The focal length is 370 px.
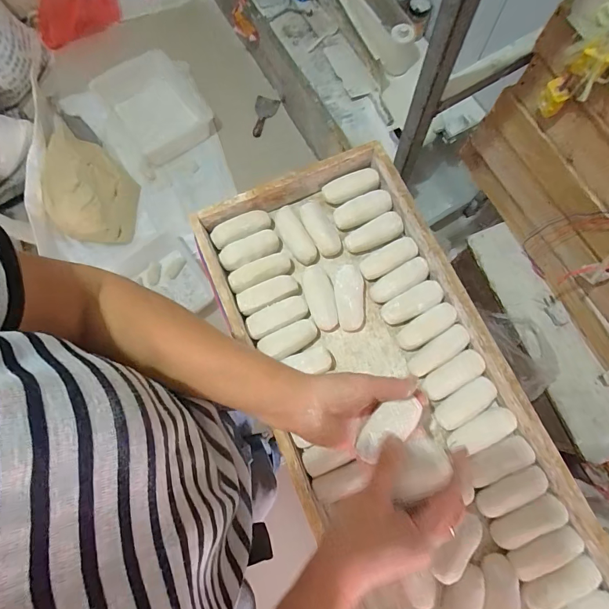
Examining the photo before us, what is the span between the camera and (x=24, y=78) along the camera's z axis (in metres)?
1.458

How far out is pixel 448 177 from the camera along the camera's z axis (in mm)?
1280

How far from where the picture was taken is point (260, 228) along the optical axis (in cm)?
53.7

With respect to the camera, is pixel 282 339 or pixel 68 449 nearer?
pixel 68 449

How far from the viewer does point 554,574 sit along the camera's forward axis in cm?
42.4

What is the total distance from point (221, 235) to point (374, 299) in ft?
0.784

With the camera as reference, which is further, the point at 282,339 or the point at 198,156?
the point at 198,156

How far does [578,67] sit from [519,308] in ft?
1.320

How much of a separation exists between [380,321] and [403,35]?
0.911 m

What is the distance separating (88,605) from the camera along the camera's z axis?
169 millimetres

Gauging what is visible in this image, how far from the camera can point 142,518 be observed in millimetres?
206

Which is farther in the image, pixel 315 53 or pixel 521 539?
pixel 315 53

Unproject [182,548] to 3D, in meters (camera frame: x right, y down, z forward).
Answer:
(-0.074, 0.148, 0.224)

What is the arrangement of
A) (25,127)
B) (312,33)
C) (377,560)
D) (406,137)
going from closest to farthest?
(377,560)
(406,137)
(312,33)
(25,127)

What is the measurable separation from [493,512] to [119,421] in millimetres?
449

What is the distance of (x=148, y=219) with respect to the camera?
135.1cm

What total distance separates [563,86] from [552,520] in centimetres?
56.3

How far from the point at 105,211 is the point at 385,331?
50.35 inches

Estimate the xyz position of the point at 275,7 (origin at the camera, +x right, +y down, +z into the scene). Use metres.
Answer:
(-0.093, -0.939, 1.167)

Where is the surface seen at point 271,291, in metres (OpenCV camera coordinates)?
(-0.046, -0.018, 0.514)

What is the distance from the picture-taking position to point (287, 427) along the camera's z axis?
35.0 centimetres

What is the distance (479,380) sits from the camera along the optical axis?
0.477 meters

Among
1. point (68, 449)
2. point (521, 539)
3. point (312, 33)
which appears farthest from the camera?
point (312, 33)
